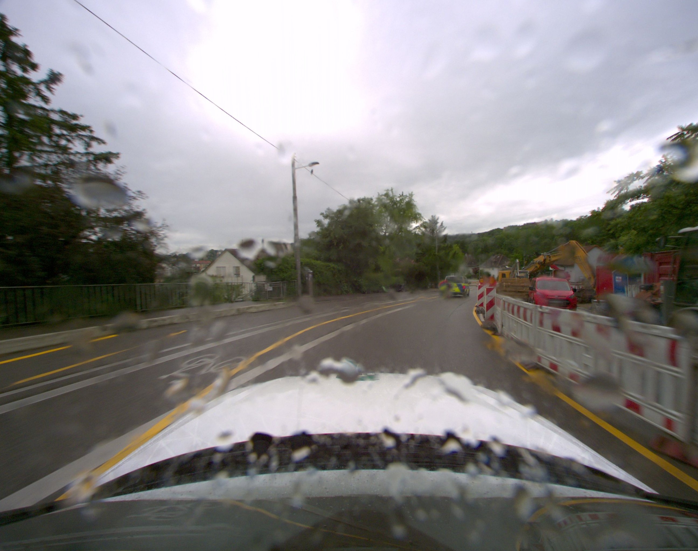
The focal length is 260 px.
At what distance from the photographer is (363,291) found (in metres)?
24.1

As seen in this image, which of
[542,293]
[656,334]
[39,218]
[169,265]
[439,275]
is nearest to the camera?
[656,334]

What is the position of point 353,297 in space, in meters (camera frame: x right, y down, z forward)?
(-0.04, 1.66, 18.19)

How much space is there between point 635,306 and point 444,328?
444cm

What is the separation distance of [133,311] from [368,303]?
10.4m

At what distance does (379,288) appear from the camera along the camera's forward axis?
27.3 meters

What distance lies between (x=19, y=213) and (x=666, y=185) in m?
20.2

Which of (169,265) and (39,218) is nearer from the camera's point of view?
(39,218)

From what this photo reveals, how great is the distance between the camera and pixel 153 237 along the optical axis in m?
9.69

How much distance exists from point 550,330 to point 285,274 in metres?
13.7

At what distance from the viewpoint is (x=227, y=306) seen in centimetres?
1098

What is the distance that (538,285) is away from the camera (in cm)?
1622

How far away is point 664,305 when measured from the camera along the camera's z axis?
589cm

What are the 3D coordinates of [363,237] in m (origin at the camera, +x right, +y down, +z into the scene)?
(0.75, -2.93, 21.39)

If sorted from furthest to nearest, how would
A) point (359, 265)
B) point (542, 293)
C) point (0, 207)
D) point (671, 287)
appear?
1. point (359, 265)
2. point (542, 293)
3. point (0, 207)
4. point (671, 287)

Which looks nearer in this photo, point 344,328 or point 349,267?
point 344,328

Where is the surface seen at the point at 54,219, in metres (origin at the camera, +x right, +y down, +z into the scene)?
(-8.40, -1.50, 7.34)

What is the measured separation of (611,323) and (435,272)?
50.1 m

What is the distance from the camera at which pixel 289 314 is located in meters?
9.77

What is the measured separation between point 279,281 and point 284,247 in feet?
161

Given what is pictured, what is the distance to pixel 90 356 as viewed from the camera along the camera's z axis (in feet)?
15.4

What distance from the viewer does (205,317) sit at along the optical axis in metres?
8.47

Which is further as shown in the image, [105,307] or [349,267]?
[349,267]
